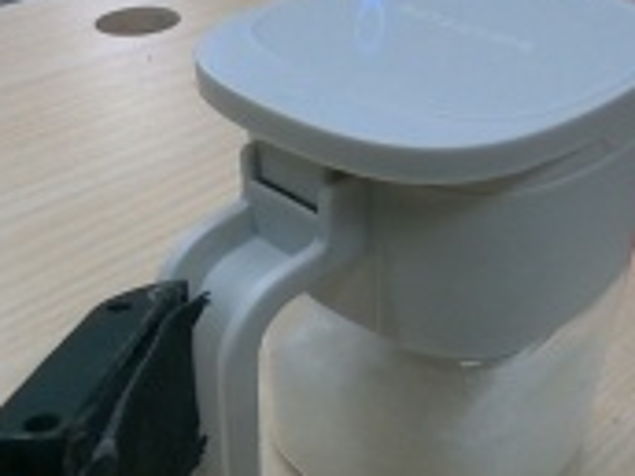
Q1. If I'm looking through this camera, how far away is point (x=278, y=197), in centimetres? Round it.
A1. Its depth is about 14 centimetres.

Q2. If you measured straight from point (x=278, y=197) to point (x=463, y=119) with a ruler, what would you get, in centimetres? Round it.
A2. approx 3 centimetres

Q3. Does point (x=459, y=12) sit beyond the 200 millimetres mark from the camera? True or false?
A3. false

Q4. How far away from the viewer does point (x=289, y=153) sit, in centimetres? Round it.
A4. 13 centimetres from the camera.

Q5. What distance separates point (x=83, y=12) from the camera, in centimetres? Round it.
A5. 51 centimetres, roughly.

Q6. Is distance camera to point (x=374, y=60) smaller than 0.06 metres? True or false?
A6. false

